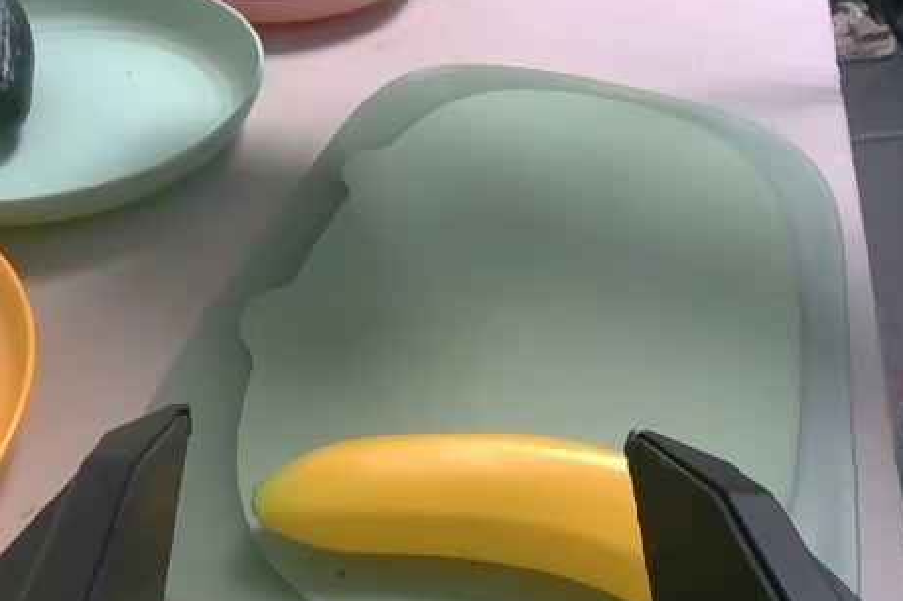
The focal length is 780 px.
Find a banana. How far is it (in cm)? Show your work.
Position in the image: (531, 501)
Edge pixels: (452, 556), (476, 434)
Size in the image = sqrt((476 - 452)^2 + (556 - 434)^2) = 124 px
Actual size ≈ 3.3 cm
Depth = focal length * actual size / size in the image = 780 * 3.3 / 124 = 20.8 cm
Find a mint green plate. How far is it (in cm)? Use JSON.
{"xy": [150, 67], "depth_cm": 38.4}
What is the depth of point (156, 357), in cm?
27.0
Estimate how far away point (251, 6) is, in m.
0.40
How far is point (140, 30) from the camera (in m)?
0.40
